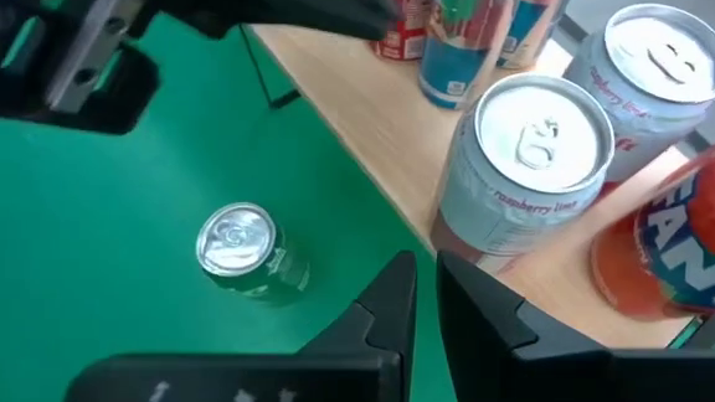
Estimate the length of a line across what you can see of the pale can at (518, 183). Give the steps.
Physical span ≈ 8.4 cm
Endpoints: (493, 253), (558, 77)
Span in pixels = √((558 − 493)² + (253 − 77)²) = 188 px
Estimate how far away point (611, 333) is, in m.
0.24
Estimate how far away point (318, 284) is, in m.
0.39
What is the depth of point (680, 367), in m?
0.03
